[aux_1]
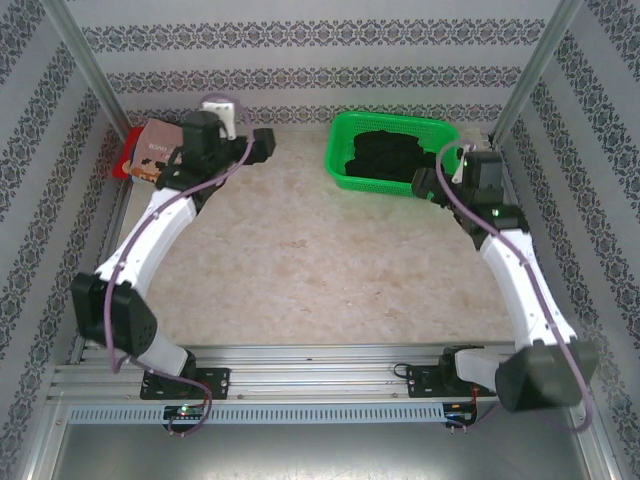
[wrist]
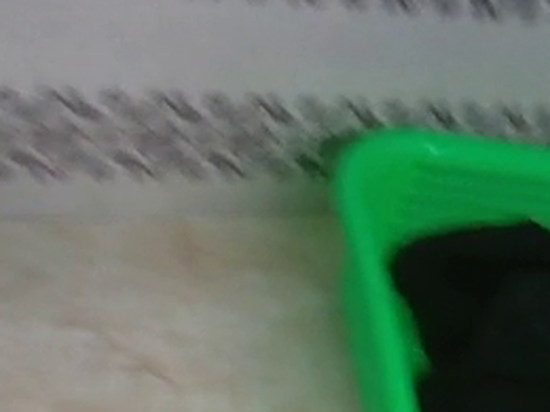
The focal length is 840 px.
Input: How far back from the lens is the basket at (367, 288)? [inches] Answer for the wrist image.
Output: 16.8
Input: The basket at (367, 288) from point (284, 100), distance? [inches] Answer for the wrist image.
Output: 5.3
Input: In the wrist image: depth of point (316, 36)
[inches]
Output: 18.6
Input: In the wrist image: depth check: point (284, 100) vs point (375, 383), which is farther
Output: point (284, 100)
